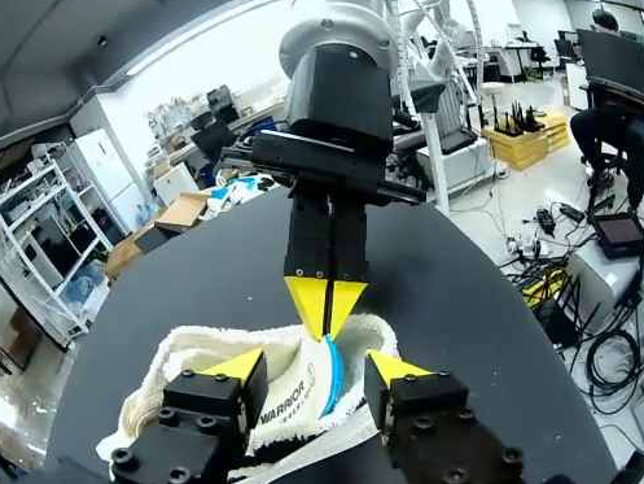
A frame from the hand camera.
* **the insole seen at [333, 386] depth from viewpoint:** 13cm
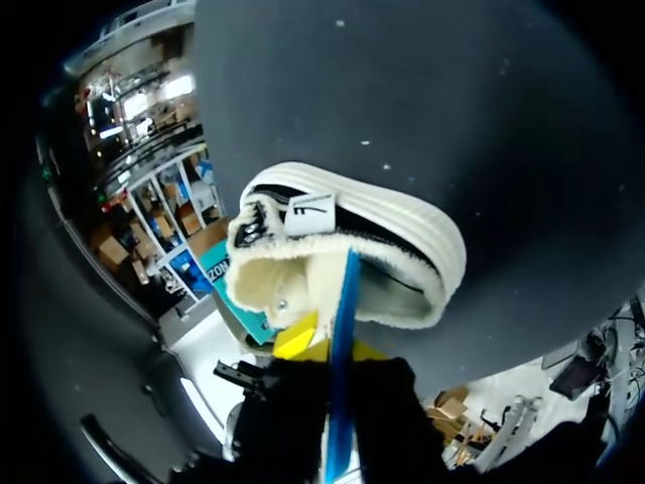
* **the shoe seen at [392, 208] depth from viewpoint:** 12cm
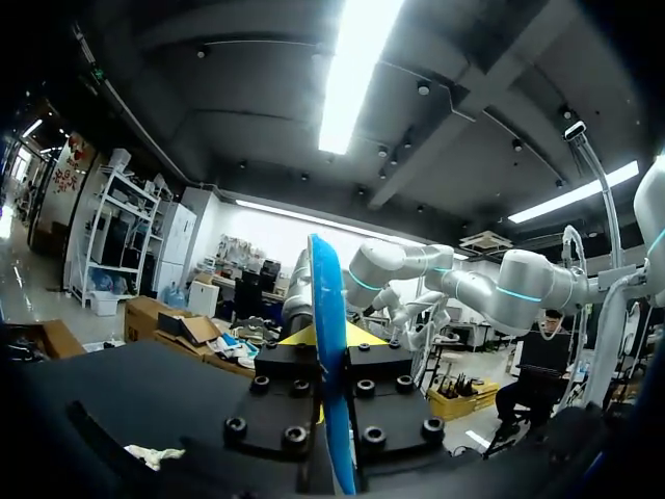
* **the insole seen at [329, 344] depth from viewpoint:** 8cm
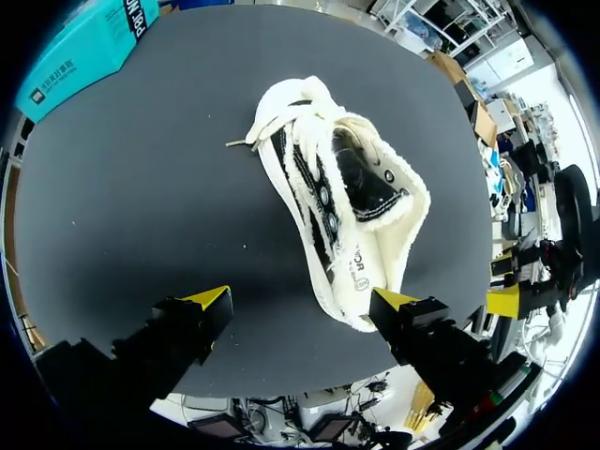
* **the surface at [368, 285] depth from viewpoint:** 16cm
